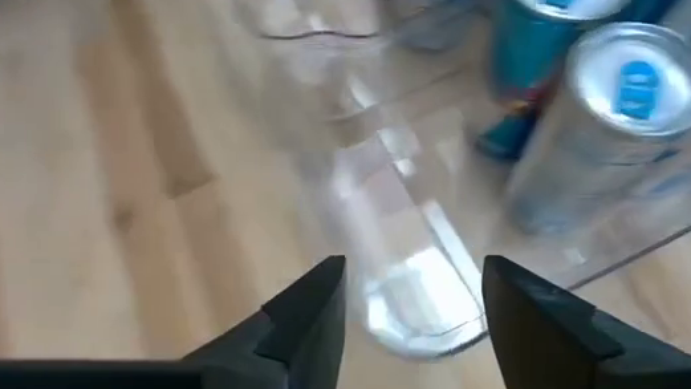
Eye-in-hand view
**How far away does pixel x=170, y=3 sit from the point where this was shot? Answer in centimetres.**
About 39.5 cm

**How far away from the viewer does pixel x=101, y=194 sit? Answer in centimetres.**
About 33.3 cm

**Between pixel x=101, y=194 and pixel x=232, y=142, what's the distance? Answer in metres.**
About 0.105 m

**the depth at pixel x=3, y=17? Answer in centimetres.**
About 41.6 cm

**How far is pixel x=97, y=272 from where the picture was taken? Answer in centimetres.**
About 31.0 cm

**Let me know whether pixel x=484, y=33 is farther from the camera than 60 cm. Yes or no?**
No

